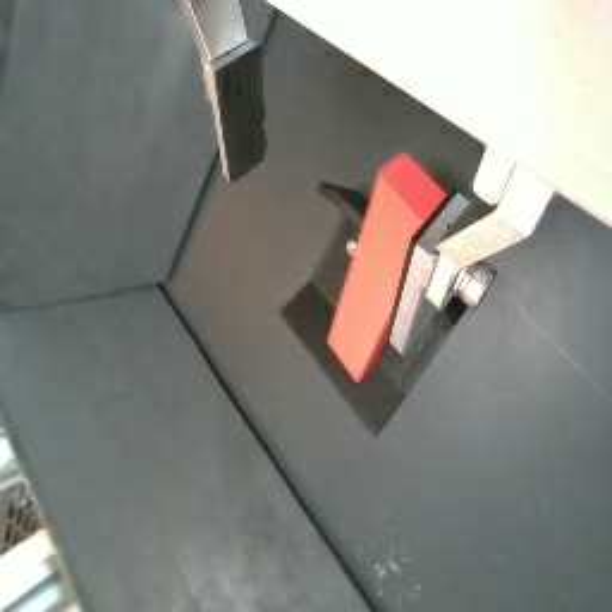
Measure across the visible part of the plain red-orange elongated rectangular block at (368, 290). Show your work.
True size ~ 14.5 cm
Edge pixels: (341, 359), (418, 168)
Size in the image = sqrt((418 - 341)**2 + (359 - 168)**2) = 206 px
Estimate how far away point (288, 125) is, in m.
0.366
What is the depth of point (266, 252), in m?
0.393
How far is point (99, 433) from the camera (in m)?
0.411
